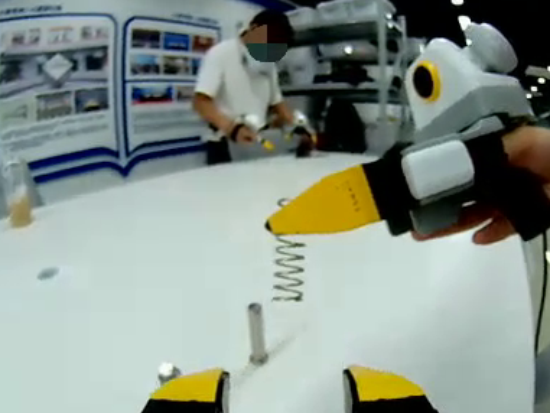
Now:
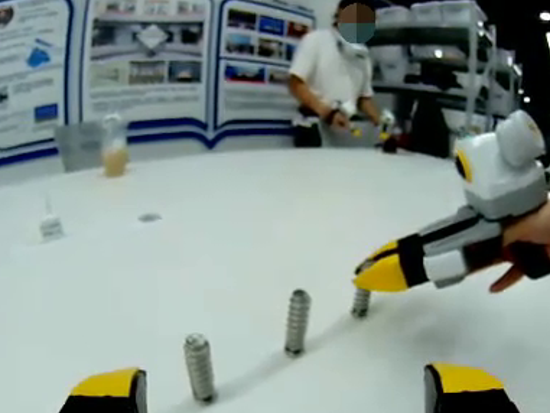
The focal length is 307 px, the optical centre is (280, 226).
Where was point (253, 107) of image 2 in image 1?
[163, 128]
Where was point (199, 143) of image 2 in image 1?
[113, 172]
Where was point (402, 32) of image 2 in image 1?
[309, 33]
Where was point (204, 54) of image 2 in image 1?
[110, 79]
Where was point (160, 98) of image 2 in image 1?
[69, 131]
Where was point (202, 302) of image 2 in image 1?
[97, 371]
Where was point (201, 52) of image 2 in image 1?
[107, 77]
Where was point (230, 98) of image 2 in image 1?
[139, 122]
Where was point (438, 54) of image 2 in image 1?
[347, 50]
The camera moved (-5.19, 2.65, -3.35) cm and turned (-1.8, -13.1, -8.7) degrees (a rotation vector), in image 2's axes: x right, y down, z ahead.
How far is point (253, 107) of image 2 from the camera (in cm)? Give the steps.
Same point in image 1: (163, 128)
Lens distortion: too large to triangulate
Estimated depth ≈ 243.0 cm
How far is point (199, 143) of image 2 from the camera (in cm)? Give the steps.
Same point in image 1: (113, 172)
Lens distortion: too large to triangulate
Estimated depth ≈ 227.8 cm
